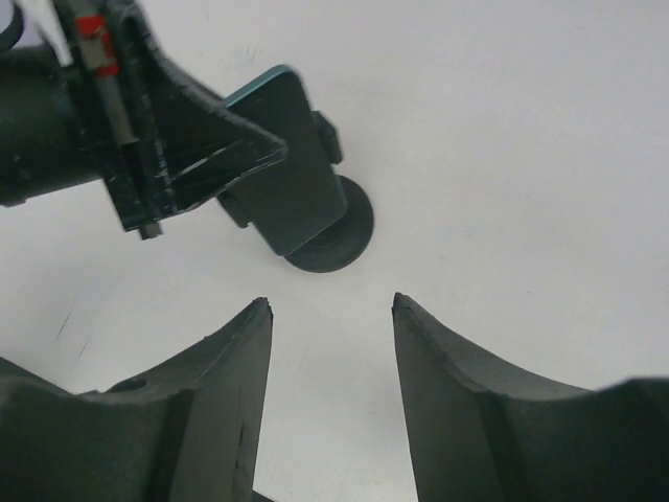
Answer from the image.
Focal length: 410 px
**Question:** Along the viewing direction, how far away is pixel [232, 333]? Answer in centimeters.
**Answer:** approximately 10.8 cm

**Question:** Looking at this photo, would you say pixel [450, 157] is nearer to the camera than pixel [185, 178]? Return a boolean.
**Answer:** false

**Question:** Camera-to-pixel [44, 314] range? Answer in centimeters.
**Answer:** approximately 47.9 cm

